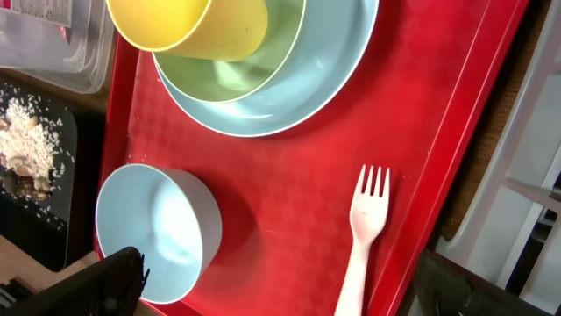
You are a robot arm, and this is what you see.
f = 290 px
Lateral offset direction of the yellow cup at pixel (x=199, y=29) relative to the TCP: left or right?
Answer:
left
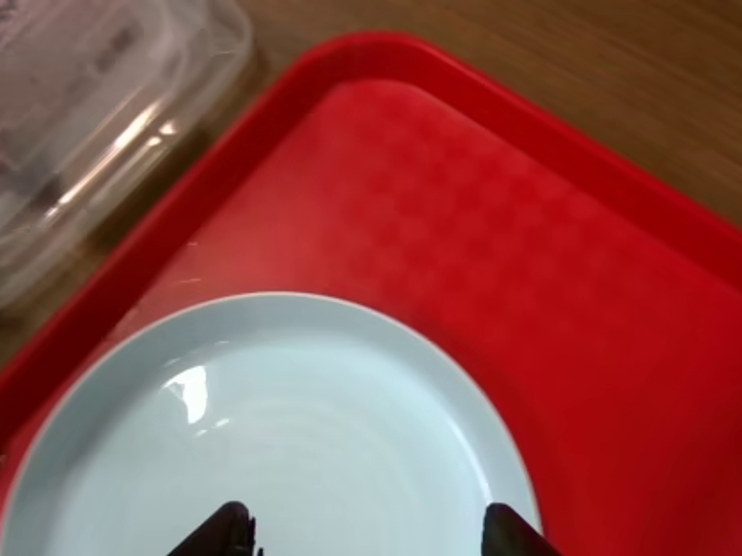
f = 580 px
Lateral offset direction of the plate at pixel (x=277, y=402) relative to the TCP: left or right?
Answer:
left
